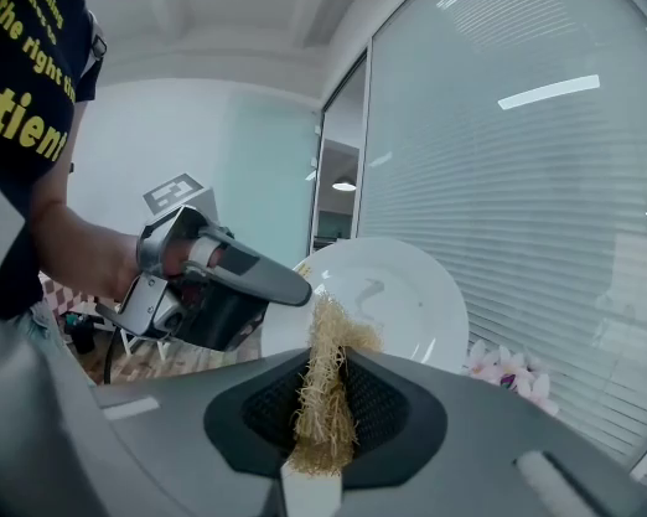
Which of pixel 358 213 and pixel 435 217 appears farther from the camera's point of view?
pixel 358 213

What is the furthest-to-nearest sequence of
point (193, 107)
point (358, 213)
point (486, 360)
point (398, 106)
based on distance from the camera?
1. point (193, 107)
2. point (358, 213)
3. point (398, 106)
4. point (486, 360)

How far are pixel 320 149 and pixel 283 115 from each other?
47.2 centimetres

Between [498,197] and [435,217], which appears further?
[435,217]

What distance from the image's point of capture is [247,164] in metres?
1.45

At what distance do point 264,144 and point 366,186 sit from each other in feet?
3.87

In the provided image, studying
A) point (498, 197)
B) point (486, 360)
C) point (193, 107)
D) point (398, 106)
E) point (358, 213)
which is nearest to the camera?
point (486, 360)

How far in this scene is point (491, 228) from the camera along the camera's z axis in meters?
0.33

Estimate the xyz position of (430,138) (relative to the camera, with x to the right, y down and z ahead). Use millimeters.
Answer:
(334, -381, 475)

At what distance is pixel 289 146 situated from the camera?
60.69 inches

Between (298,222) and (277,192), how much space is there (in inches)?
12.86

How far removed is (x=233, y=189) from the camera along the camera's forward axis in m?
1.46

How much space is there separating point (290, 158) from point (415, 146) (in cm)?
130.9

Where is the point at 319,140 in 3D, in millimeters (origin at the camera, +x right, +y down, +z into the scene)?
(-51, -1131, 1621)

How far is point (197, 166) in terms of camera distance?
1322mm

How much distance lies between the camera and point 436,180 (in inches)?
18.49

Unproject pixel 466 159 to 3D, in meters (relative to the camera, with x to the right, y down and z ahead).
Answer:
(0.368, -0.258, 0.373)

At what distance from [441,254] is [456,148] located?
0.992ft

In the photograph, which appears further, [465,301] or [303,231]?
[303,231]

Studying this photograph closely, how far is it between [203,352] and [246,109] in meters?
2.17

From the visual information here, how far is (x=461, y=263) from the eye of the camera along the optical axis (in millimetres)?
402

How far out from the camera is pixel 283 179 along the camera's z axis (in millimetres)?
1581

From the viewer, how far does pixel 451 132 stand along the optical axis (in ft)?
1.32
